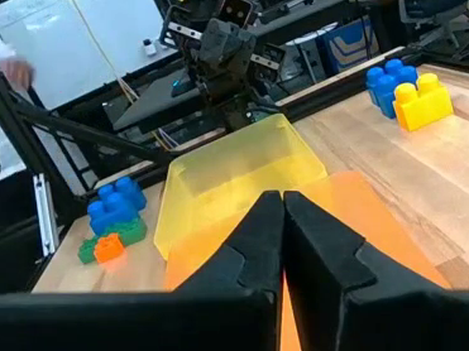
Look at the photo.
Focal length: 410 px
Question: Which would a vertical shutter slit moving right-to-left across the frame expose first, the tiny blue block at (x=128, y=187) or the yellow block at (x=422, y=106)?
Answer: The yellow block.

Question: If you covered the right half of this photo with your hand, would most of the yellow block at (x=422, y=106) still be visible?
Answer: No.

